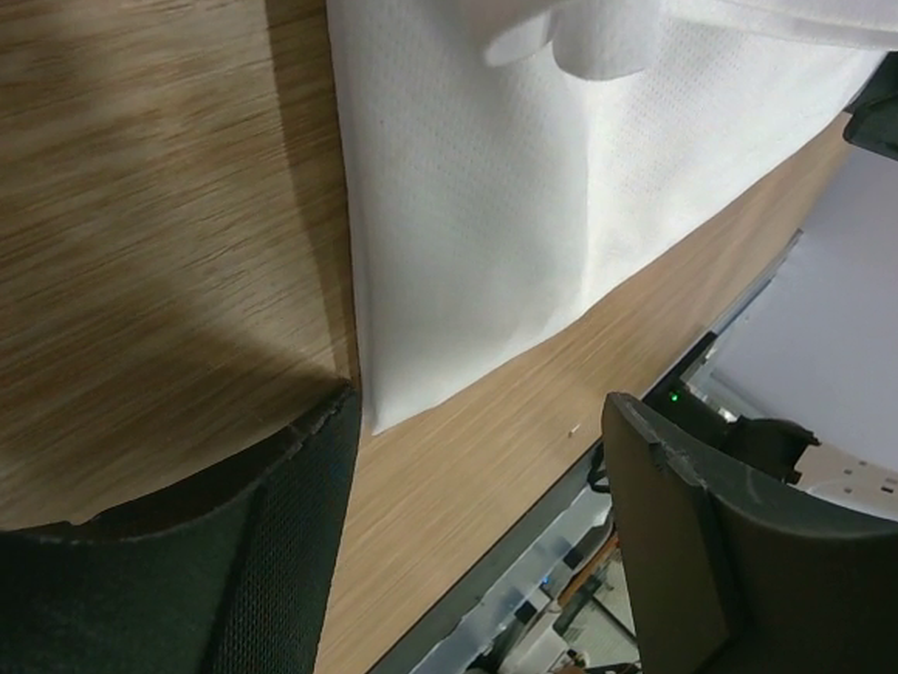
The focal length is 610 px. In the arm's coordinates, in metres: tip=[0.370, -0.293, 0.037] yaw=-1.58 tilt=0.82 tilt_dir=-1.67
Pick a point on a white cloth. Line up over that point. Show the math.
White cloth: at (545, 127)
Where the gripper would land: (445, 361)
Offset right in the image ≈ 0.026 m
Offset up in the image ≈ 0.059 m
Image right, in the arm's axes = (cos(yaw), sin(yaw)) = (cos(-1.58), sin(-1.58)) = (-0.009, -1.000)
Image up, in the arm's axes = (-sin(yaw), cos(yaw)) = (1.000, -0.009)
Move = offset right × image right + offset up × image up = 0.026 × (-0.009, -1.000) + 0.059 × (1.000, -0.009) = (0.059, -0.027) m
Target = tip + move = (0.370, -0.293) + (0.059, -0.027) = (0.429, -0.320) m
Length of the move = √(0.059² + (-0.027)²) = 0.065 m
Lined up before the move (within 0.02 m)? 0.065 ≥ 0.02, so no
